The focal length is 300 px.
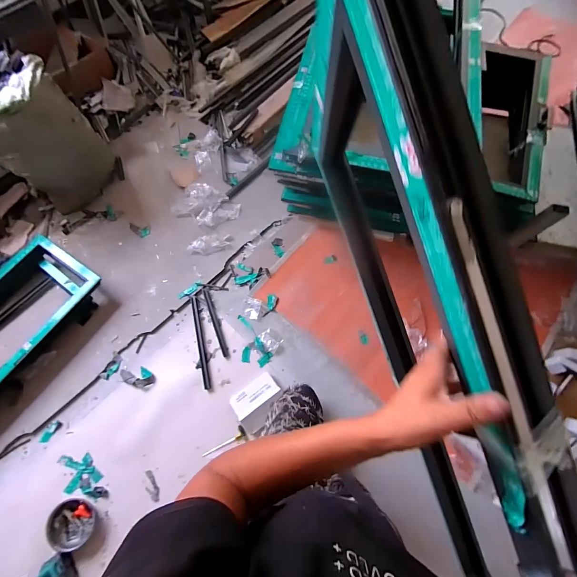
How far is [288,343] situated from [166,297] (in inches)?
27.73

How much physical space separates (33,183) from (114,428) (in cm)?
140.7

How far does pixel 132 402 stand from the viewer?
4.703ft

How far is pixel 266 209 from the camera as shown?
1.81m

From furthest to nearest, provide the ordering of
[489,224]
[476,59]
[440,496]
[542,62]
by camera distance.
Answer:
[542,62]
[476,59]
[440,496]
[489,224]

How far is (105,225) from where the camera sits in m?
1.81

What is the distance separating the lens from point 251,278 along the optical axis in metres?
1.65

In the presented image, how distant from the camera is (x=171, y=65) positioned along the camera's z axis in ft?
7.46

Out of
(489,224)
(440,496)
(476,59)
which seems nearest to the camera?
(489,224)

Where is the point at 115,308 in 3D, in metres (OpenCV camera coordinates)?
(-0.943, 0.108, 1.634)

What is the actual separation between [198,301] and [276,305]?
1.381 feet

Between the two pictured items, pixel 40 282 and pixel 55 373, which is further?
pixel 40 282

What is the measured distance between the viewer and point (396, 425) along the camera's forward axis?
280mm

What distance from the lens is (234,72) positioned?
229.9 centimetres

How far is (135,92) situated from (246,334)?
195.1cm

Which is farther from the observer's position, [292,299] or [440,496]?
[292,299]

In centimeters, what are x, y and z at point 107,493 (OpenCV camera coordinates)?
(-78.5, 89.0, 129.6)

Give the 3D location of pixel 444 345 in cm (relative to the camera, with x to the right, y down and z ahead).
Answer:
(16.1, 5.9, 30.9)

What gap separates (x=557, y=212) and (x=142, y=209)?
6.913ft

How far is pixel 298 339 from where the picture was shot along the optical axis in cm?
153.9

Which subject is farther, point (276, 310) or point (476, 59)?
point (276, 310)

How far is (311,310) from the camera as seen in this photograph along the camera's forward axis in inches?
63.24

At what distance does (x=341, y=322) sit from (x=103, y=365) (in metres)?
1.22
